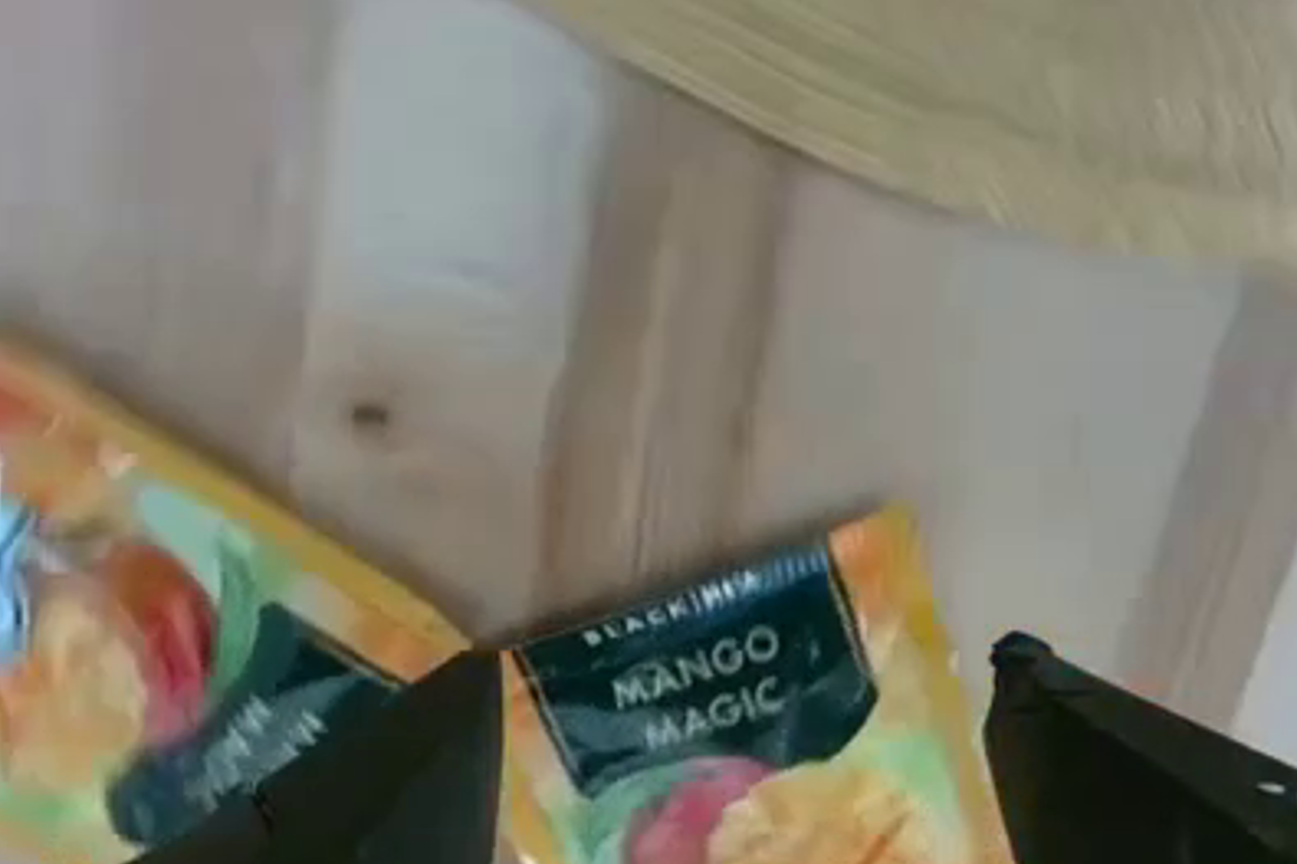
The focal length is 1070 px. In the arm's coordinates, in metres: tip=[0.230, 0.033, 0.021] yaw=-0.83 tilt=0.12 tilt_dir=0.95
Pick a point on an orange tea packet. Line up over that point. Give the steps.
Orange tea packet: pixel (763, 803)
Where the gripper would land: (750, 607)
Error right in the picture ≈ 0.002 m
Error up in the picture ≈ -0.028 m
Picture right, in the arm's axes = (cos(yaw), sin(yaw)) = (cos(-0.83), sin(-0.83)) = (0.675, -0.738)
Picture up, in the arm's axes = (-sin(yaw), cos(yaw)) = (0.738, 0.675)
Move = error right × picture right + error up × picture up = 0.002 × (0.675, -0.738) + (-0.028) × (0.738, 0.675) = (-0.019, -0.020) m
New position = tip + move = (0.230, 0.033) + (-0.019, -0.020) = (0.211, 0.013) m
Length of the move = √((-0.019)² + (-0.020)²) = 0.028 m
Lined up before the move (within 0.02 m)? 0.028 ≥ 0.02, so no
